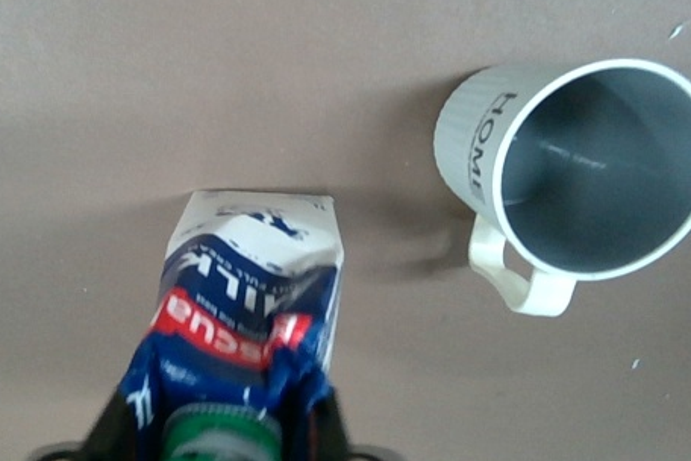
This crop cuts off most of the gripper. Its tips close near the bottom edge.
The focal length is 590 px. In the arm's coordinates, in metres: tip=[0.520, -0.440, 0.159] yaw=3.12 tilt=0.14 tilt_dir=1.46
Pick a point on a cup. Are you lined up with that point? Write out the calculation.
Cup: pixel (584, 166)
Going straight down, the gripper lands at: (224, 439)
Gap right in the image: about 0.164 m
Gap up in the image: about 0.055 m
Image right, in the arm's axes = (cos(yaw), sin(yaw)) = (cos(3.12), sin(3.12)) = (-1.000, 0.022)
Image up, in the arm's axes = (-sin(yaw), cos(yaw)) = (-0.022, -1.000)
Move = gap right * image right + gap up * image up = 0.164 * (-1.000, 0.022) + 0.055 * (-0.022, -1.000) = (-0.165, -0.051) m
Goal = tip + move = (0.520, -0.440) + (-0.165, -0.051) = (0.355, -0.491) m
Distance to move = sqrt((-0.165)^2 + (-0.051)^2) = 0.173 m
Lined up (within 0.02 m)? 0.173 >= 0.02, so no
